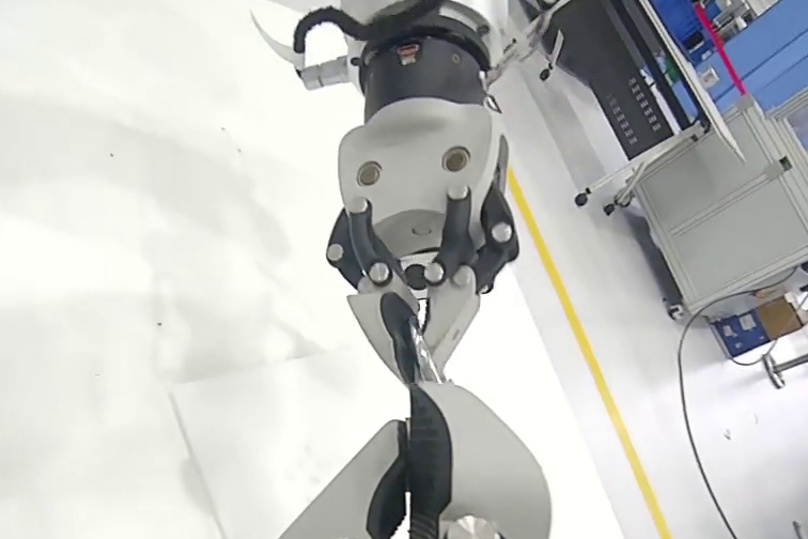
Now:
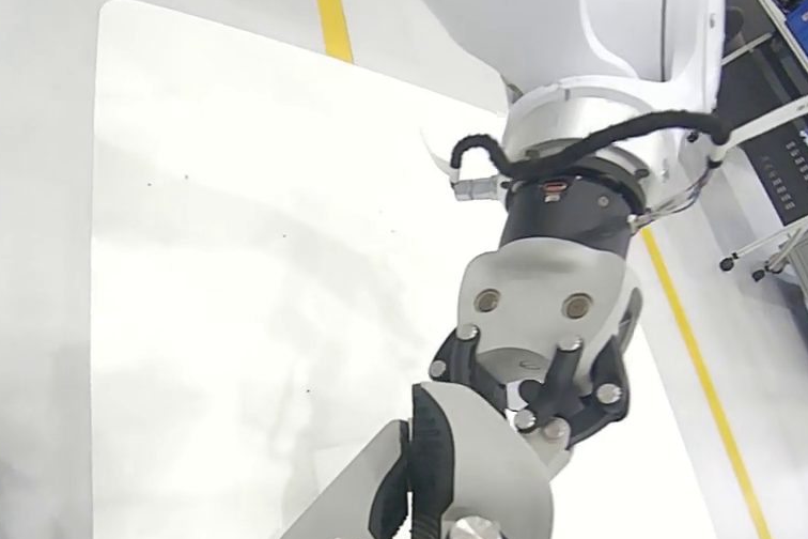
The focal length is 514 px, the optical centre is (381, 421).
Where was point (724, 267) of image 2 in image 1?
[578, 202]
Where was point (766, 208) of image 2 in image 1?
[613, 143]
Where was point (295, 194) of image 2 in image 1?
[121, 102]
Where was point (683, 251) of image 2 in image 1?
[541, 187]
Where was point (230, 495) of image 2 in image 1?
[76, 441]
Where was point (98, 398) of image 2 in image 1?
out of view
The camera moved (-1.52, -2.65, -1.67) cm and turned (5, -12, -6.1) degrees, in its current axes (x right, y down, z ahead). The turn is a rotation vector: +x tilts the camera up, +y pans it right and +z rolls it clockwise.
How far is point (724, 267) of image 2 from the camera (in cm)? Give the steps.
Same point in image 1: (578, 202)
Lens distortion: small
Without the rotation = (578, 202) rotated by (-5, 12, 6.1) degrees = (728, 261)
Disparity in y = 261 - 267 = -6 px, too small to triangulate
Depth by eye ~ 265.4 cm
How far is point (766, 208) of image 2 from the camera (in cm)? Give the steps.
Same point in image 1: (613, 143)
Lens distortion: too large to triangulate
Depth by eye ~ 336.5 cm
